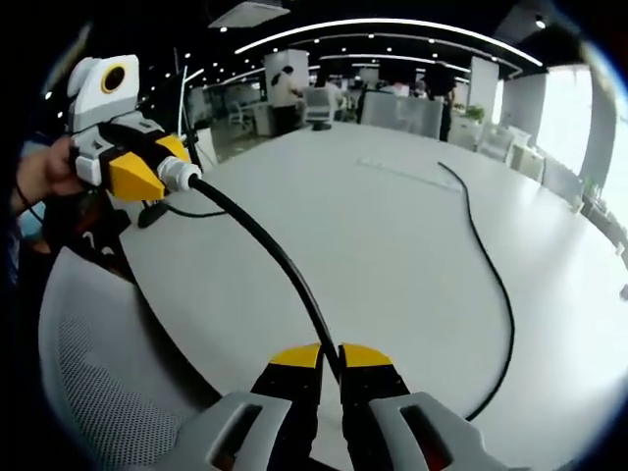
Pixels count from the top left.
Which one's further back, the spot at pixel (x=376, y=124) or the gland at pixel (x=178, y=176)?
the spot at pixel (x=376, y=124)

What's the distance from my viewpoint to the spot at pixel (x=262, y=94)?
410.3 cm

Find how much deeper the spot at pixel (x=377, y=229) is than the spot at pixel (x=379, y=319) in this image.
11.6 cm

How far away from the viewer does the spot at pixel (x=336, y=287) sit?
25.0 cm

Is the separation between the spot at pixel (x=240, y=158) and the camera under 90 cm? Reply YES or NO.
YES

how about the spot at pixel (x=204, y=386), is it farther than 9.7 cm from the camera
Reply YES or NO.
YES

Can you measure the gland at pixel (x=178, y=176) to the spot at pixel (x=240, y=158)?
65.7 cm

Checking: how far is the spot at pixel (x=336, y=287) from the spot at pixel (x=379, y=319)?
6.6 cm

